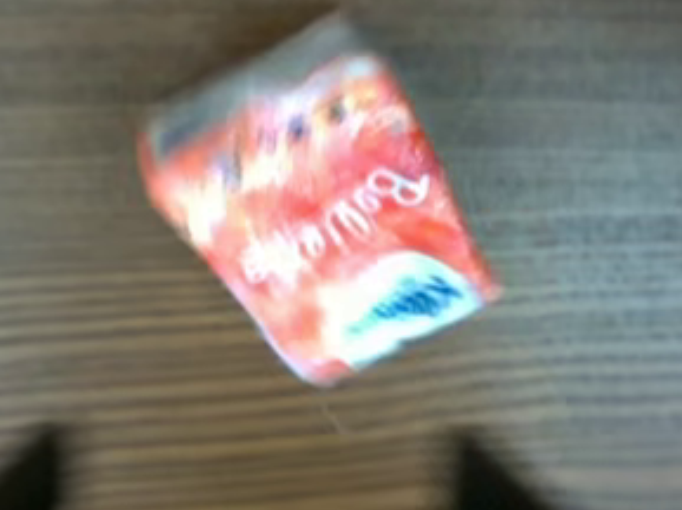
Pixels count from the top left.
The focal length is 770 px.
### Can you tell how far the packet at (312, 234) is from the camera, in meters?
0.160 m

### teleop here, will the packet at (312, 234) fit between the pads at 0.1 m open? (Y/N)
Y

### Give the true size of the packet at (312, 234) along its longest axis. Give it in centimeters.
7.5 cm

